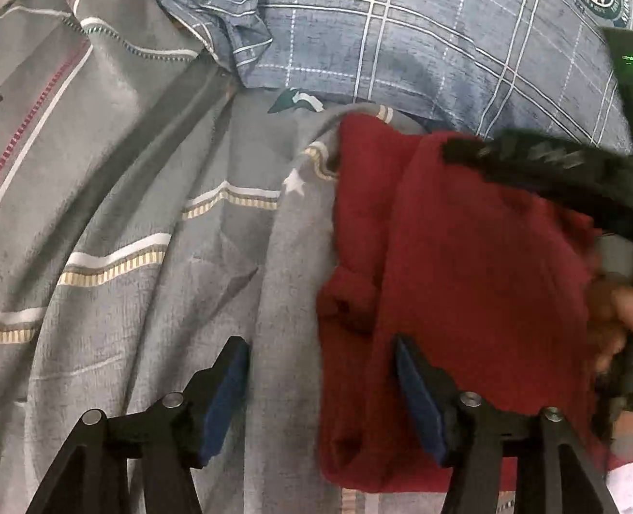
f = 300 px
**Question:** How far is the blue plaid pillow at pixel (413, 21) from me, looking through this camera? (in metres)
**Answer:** 0.216

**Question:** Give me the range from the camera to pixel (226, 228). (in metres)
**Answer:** 0.164

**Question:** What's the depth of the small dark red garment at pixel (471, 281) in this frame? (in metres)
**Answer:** 0.133

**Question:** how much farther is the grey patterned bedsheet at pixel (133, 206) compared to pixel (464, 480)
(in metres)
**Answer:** 0.106

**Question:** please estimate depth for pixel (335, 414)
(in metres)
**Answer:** 0.102

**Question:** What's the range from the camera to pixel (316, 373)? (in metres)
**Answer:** 0.113

